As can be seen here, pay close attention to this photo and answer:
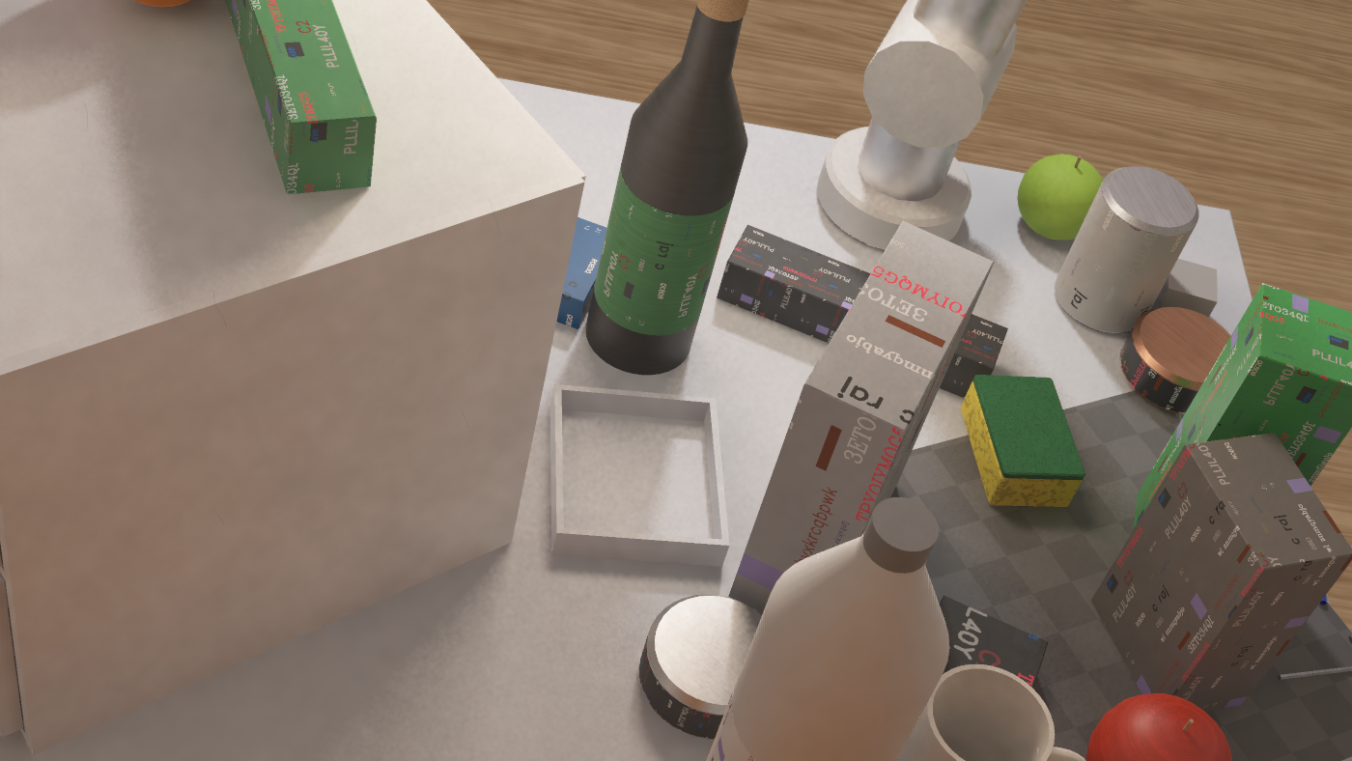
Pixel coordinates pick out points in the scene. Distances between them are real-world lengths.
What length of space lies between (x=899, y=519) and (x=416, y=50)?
0.377 metres

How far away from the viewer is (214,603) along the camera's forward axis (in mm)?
981

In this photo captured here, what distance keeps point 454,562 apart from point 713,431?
20.1cm

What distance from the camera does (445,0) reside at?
297.0 centimetres

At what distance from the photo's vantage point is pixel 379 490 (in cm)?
100.2

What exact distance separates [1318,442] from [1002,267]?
357 millimetres

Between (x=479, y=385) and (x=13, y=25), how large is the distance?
0.302m

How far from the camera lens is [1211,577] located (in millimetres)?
1066

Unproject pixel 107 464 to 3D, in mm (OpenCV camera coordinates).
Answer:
(-266, 39, 846)

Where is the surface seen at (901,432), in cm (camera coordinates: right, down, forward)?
(12.1, 2.8, 96.8)

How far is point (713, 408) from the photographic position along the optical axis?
1.214 metres

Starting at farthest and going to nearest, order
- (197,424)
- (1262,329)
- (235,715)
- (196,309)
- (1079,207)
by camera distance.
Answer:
(1079,207) > (1262,329) > (235,715) > (197,424) > (196,309)

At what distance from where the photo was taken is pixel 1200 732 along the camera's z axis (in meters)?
1.039

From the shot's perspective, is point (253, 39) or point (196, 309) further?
point (253, 39)

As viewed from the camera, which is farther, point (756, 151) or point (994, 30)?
point (756, 151)

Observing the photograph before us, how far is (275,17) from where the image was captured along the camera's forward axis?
2.921ft

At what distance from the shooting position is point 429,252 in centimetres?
88.2
